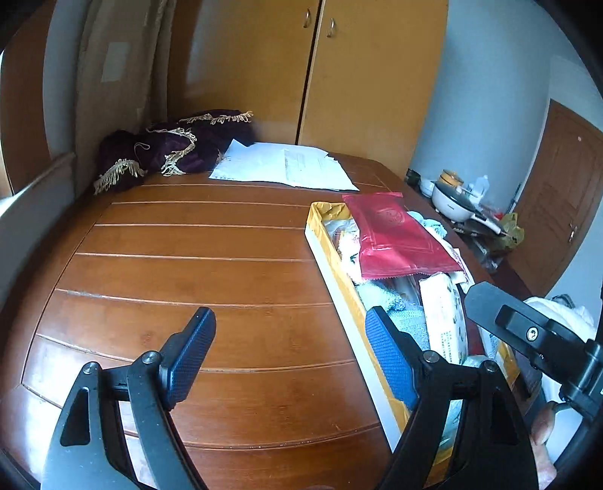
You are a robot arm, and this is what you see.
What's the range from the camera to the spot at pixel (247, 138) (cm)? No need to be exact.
~57cm.
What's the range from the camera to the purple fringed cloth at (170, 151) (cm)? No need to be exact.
~39cm.
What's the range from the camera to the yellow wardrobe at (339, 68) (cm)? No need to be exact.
~50cm.
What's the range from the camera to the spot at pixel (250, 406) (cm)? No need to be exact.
~14cm.
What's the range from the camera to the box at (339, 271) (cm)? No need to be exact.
~20cm.
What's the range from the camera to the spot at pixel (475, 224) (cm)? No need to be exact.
~103cm.
